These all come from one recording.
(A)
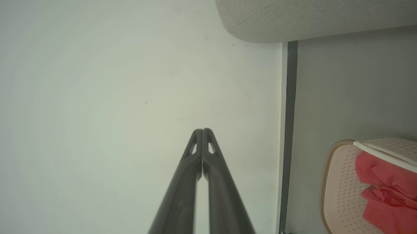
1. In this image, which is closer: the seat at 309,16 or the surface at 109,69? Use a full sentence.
Between the seat at 309,16 and the surface at 109,69, the one that comes first in depth is the seat at 309,16.
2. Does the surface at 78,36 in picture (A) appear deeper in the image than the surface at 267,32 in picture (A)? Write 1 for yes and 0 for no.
1
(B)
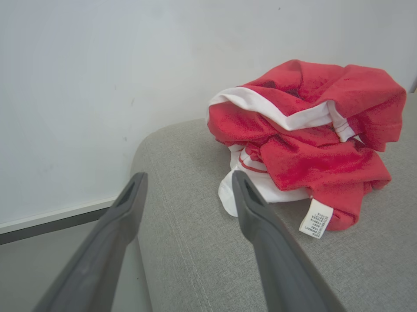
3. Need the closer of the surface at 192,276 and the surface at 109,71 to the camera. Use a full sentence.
Comparing how far the surface at 192,276 and the surface at 109,71 are from the camera, the nearer is the surface at 192,276.
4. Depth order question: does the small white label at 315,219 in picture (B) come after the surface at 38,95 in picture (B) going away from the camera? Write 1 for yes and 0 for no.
0
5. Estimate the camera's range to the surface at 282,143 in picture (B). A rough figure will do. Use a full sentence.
The depth of the surface at 282,143 in picture (B) is 0.20 metres.
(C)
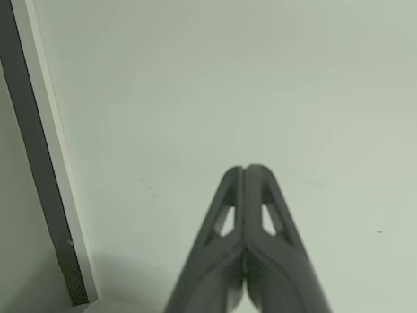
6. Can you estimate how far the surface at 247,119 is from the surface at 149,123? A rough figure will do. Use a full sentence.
The direct distance between the surface at 149,123 and the surface at 247,119 works out to 0.10 metres.
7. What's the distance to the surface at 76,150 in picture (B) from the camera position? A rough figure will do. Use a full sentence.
The distance from the camera to the surface at 76,150 in picture (B) is 0.46 metres.
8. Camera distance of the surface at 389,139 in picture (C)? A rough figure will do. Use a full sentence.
Looking through the camera, the surface at 389,139 in picture (C) is about 0.34 metres away.
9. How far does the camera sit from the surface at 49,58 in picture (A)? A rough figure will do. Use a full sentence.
The distance from the camera to the surface at 49,58 in picture (A) is 0.32 metres.
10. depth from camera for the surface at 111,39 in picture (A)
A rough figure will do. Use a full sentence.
The surface at 111,39 in picture (A) appears at a camera distance of 0.33 metres.
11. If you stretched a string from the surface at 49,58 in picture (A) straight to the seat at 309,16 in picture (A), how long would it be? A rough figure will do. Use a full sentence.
Between the surface at 49,58 in picture (A) and the seat at 309,16 in picture (A), the distance is 0.46 metres.
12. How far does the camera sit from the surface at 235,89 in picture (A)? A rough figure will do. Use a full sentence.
The range from the camera to the surface at 235,89 in picture (A) is 0.41 metres.
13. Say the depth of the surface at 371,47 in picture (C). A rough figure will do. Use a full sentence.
From the lens, the surface at 371,47 in picture (C) is about 0.32 metres away.
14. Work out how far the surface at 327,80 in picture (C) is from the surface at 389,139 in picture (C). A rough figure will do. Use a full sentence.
Between the surface at 327,80 in picture (C) and the surface at 389,139 in picture (C), the distance is 0.07 metres.
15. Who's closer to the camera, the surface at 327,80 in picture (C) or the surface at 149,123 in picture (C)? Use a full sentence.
Of the two, the surface at 327,80 in picture (C) and the surface at 149,123 in picture (C), the one nearest the camera is the surface at 327,80 in picture (C).
